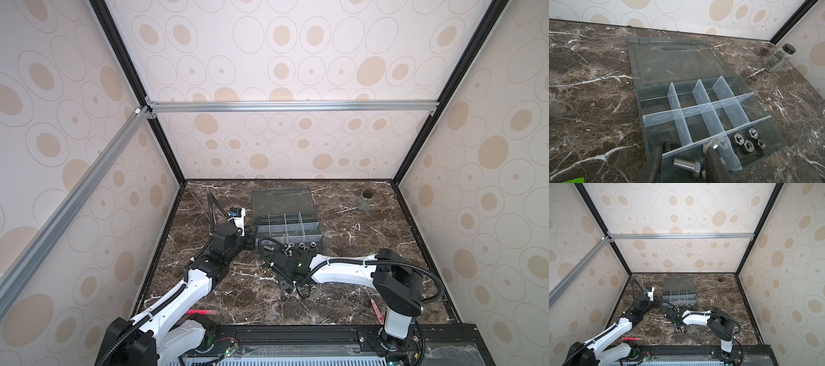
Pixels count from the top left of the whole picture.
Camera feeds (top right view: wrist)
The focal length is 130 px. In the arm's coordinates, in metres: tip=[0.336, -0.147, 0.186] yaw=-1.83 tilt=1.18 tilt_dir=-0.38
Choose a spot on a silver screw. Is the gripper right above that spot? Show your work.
Silver screw: pixel (687, 165)
Going straight down, the gripper lands at: (654, 180)
Offset right in the picture ≈ 0.053 m
Offset up in the picture ≈ 0.019 m
Picture right, in the arm's axes = (cos(yaw), sin(yaw)) = (cos(-1.83), sin(-1.83)) = (-0.256, -0.967)
Picture up, in the arm's axes = (-sin(yaw), cos(yaw)) = (0.967, -0.256)
Move = offset right · picture right + offset up · picture up = 0.053 · (-0.256, -0.967) + 0.019 · (0.967, -0.256) = (0.005, -0.056) m
Goal = tip + move = (0.336, -0.147) + (0.005, -0.056) = (0.341, -0.203) m
Distance to move = √(0.005² + (-0.056)²) = 0.056 m
Lined up (within 0.02 m)? 0.056 ≥ 0.02, so no
